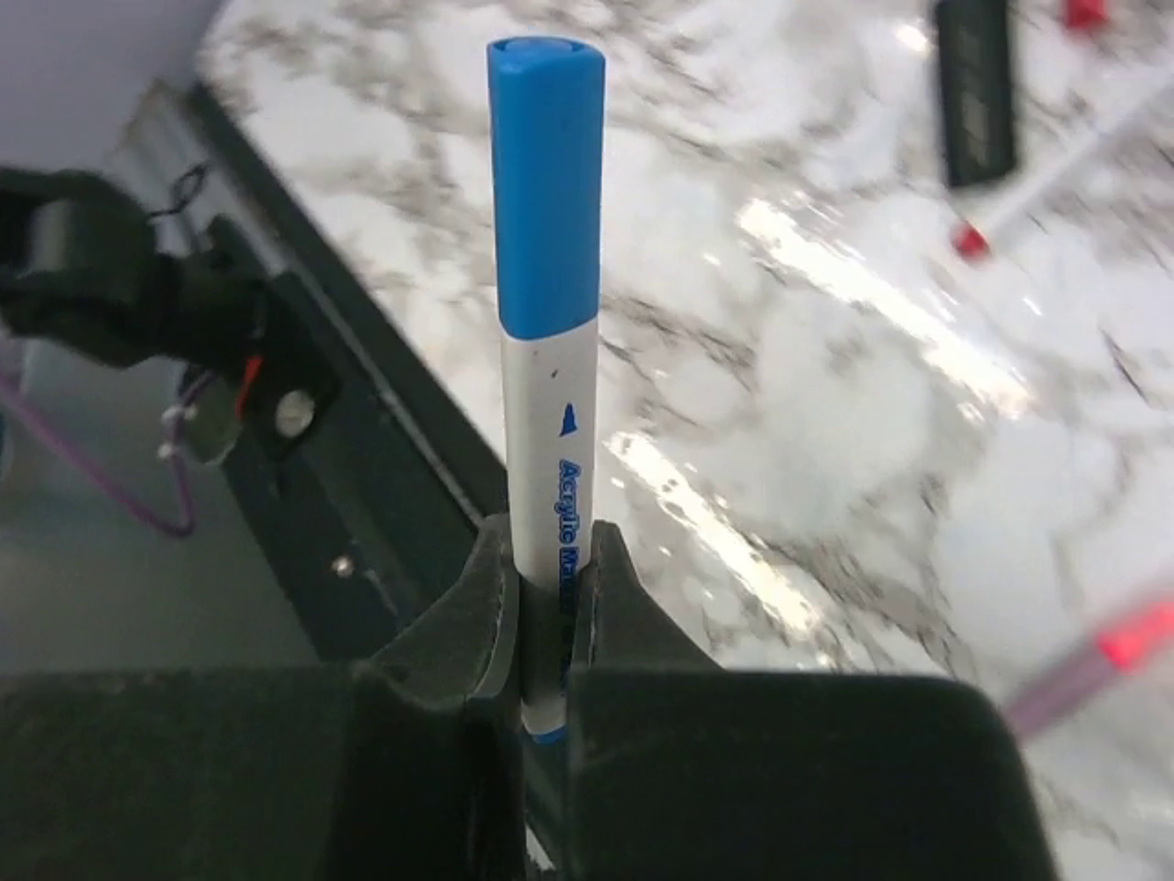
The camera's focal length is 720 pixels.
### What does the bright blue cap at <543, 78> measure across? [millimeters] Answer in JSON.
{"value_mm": 11}

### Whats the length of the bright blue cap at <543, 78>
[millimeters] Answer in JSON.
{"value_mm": 31}

